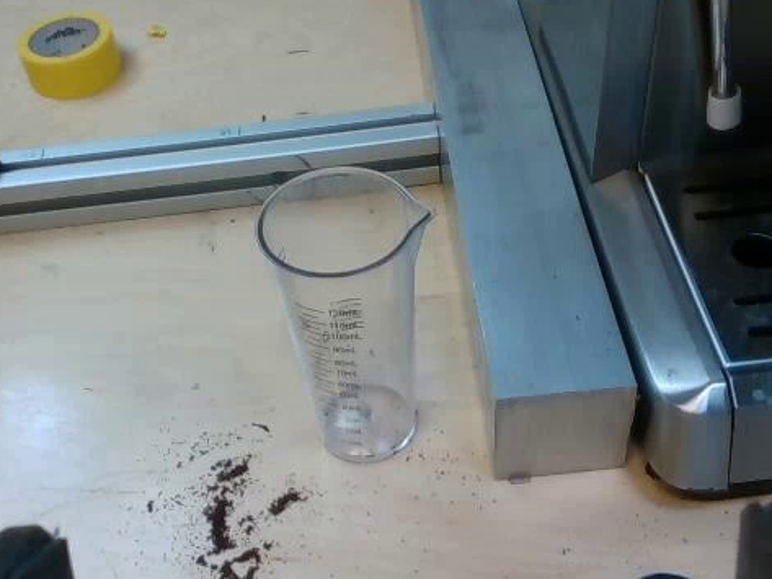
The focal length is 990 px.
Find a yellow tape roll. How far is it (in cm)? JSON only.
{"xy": [70, 54], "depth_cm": 57.6}
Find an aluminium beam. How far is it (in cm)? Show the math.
Location: (514, 232)
Edges: (456, 220), (576, 199)
Size in the image = √((576 − 456)² + (220 − 199)²) = 122 px
True size ≈ 5.1 cm
Depth = focal length × true size / size in the image = 990 × 5.1 / 122 = 41.4 cm
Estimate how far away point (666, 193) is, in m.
0.403
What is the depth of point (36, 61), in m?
0.572
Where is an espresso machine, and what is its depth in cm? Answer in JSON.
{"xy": [710, 212], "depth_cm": 39.4}
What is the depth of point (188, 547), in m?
0.382
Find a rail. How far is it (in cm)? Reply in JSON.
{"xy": [157, 155], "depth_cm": 51.8}
